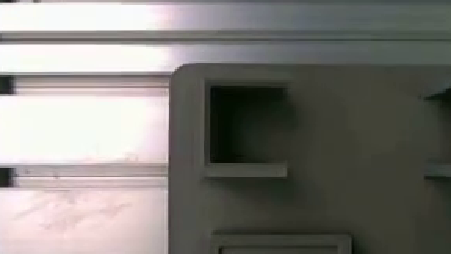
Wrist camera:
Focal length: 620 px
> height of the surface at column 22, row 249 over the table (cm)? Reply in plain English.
Its height is 0.0 cm.
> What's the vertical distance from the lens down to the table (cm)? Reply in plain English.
The camera is at 27.1 cm.
